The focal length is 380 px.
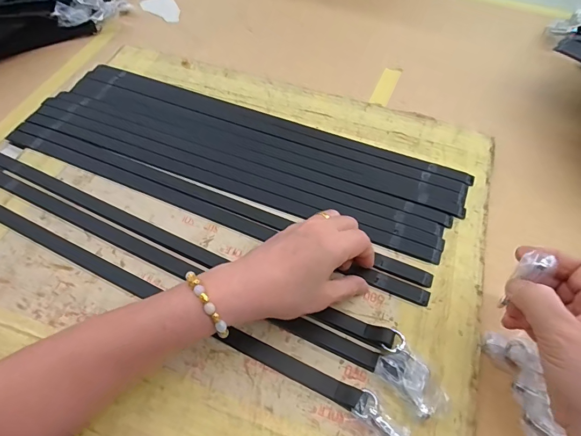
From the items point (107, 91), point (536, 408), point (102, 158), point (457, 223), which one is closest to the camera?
point (536, 408)

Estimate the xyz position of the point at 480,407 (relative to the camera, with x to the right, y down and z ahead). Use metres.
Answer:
(0.162, 0.161, 0.320)

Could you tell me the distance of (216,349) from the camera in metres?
0.33

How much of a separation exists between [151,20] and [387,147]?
42.2cm

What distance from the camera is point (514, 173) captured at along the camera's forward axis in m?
0.45

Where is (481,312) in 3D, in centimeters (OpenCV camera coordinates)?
(18.0, 8.9, 35.4)

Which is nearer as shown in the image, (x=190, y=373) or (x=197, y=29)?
(x=190, y=373)

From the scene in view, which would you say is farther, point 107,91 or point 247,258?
point 107,91

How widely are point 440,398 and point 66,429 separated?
28.3 cm

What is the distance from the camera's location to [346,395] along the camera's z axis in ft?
0.99

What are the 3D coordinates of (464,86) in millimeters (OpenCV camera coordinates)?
(255, -192, 548)

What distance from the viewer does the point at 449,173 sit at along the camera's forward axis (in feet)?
1.42

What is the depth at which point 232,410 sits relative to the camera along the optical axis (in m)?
0.30

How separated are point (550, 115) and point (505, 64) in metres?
0.11

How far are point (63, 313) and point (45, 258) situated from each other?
6.8 cm

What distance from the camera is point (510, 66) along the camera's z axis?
1.831 feet

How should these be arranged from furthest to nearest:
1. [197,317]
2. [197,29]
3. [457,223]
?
[197,29] > [457,223] > [197,317]

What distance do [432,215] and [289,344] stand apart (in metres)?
0.20

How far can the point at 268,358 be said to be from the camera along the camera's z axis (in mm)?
358

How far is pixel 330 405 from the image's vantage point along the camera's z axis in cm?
30.8

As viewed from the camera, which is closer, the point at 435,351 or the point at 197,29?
the point at 435,351

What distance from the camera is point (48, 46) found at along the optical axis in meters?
0.55

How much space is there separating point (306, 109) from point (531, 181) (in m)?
0.29
